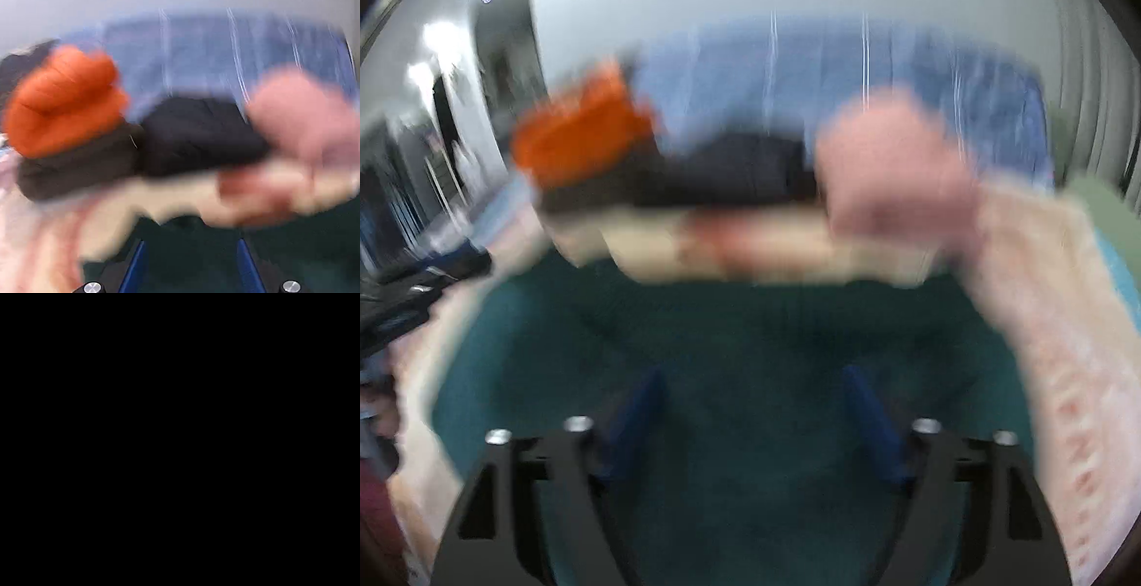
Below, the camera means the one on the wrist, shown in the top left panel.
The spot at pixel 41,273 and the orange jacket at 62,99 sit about 250 millimeters from each other.
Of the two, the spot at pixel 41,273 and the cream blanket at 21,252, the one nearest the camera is the spot at pixel 41,273.
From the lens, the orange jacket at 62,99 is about 319 millimeters away.
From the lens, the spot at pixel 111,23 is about 952 millimeters away.
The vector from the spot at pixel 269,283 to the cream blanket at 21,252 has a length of 346 millimeters.
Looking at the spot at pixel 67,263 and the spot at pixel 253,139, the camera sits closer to the spot at pixel 67,263.
